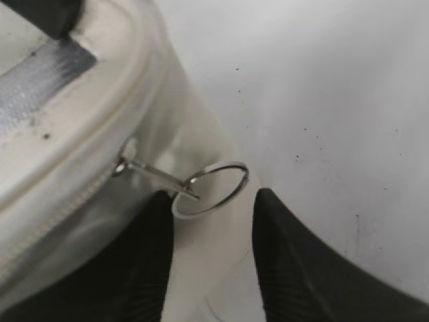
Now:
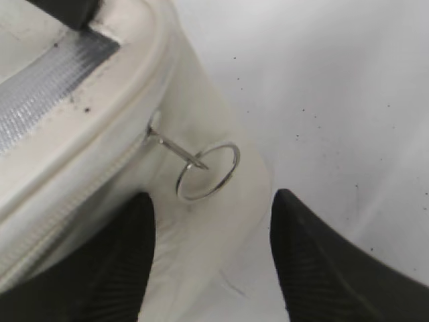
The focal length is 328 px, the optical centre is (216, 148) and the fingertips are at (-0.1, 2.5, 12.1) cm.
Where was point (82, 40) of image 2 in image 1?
[60, 51]
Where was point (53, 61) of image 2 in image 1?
[25, 73]
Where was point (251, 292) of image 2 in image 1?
out of view
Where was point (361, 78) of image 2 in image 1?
[369, 97]
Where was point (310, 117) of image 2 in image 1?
[312, 137]
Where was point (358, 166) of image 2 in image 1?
[361, 193]
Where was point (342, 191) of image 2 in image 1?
[342, 220]
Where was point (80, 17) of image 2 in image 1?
[57, 26]
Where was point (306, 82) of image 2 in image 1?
[310, 97]
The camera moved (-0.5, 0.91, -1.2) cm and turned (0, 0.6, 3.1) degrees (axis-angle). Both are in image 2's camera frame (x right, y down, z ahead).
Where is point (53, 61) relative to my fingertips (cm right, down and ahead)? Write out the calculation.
In image 1: (25, 73)
Lens distortion: small
Corrected for the turn = (25, 73) rotated by (0, -0.6, -3.1) degrees = (17, 83)
Shift in x = 17 - 53 = -36 px
Pixels from centre = 17 - 216 = -199 px
Depth = (focal length * move right - pixels from centre * move ahead) / shift = (328 * (-0.5) - (-199) * (-1.2)) / (-36) = (-164 - 238.8) / (-36) = -402.8 / (-36) = 11.2 cm
Right of the camera = (x - centre x) * depth / focal length = (53 - 216) * 11.2 / 328 = -5.6 cm
Down from the camera = (y - centre y) * depth / focal length = (61 - 148) * 11.2 / 328 = -3.0 cm
From the fingertips = (right, down, depth) - fingertips = (-5.6, -3.0, 11.2) - (-0.1, 2.5, 12.1) = (-5.5, -5.5, -0.9) cm
Between the fingers? no
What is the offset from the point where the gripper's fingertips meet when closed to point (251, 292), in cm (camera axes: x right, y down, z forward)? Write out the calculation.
In image 1: out of view, so can't triangulate
Depth ≈ 16.9 cm
Right of the camera = (x - centre x) * depth / focal length = (251 - 216) * 16.9 / 328 = 1.8 cm
Down from the camera = (y - centre y) * depth / focal length = (292 - 148) * 16.9 / 328 = 7.4 cm
From the fingertips = (right, down, depth) - fingertips = (1.8, 7.4, 16.9) - (-0.1, 2.5, 12.1) = (1.9, 4.9, 4.8) cm
Between the fingers? no
